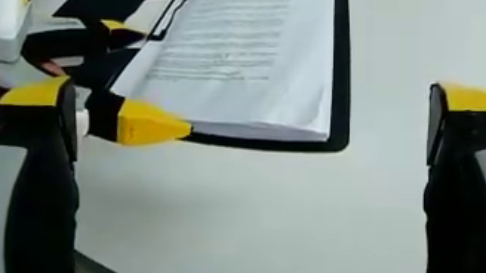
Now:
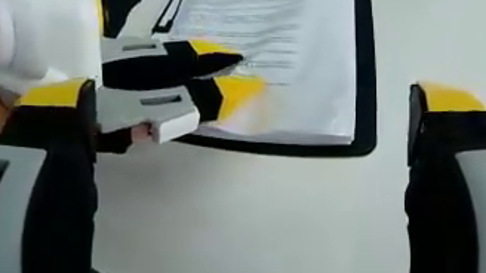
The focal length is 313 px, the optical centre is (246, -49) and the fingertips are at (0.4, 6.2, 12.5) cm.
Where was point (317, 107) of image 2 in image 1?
[296, 107]
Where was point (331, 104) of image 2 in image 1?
[309, 105]
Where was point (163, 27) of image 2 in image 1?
[157, 36]
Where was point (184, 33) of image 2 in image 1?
[175, 40]
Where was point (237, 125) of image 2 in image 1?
[220, 122]
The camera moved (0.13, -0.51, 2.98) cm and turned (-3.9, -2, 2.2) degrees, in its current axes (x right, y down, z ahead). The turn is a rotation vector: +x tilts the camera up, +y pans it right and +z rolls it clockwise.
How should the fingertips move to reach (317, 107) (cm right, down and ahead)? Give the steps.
Match in image 1: (296, 107)
Lens distortion: large, but it has little effect on this depth
With the camera's turn undone = (296, 107) rotated by (3.9, 2, -2.2) degrees = (311, 80)
Disparity in y = 80 − 107 = -27 px
Pixels from centre = 80 − (-49) = 129 px
Depth = (focal length × move down − pixels from centre × move ahead) ÷ disparity = (313 × (-0.51) − 129 × 2.98) ÷ (-27) = (-159.63 − 384.42) ÷ (-27) = -544.05 ÷ (-27) = 20.1 cm
Right of the camera ≈ 5.1 cm
Down from the camera ≈ 11.2 cm
Offset = (right, down, depth) − fingertips = (5.1, 11.2, 20.1) − (0.4, 6.2, 12.5) = (4.7, 5.0, 7.6) cm
Between the fingers? no
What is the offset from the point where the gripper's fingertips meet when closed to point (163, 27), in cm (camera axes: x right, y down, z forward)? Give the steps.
Match in image 1: (157, 36)
Lens distortion: too large to triangulate
Depth by eye ≈ 32.8 cm
Right of the camera ≈ -9.1 cm
Down from the camera ≈ 8.3 cm
Offset = (right, down, depth) − fingertips = (-9.1, 8.3, 32.8) − (0.4, 6.2, 12.5) = (-9.5, 2.1, 20.3) cm
Between the fingers? no
